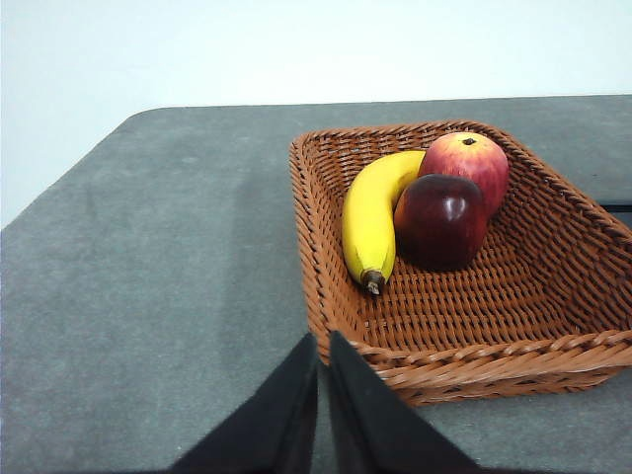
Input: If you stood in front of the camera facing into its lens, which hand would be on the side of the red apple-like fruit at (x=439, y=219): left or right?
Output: Left.
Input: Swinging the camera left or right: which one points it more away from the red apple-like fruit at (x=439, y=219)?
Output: Left.
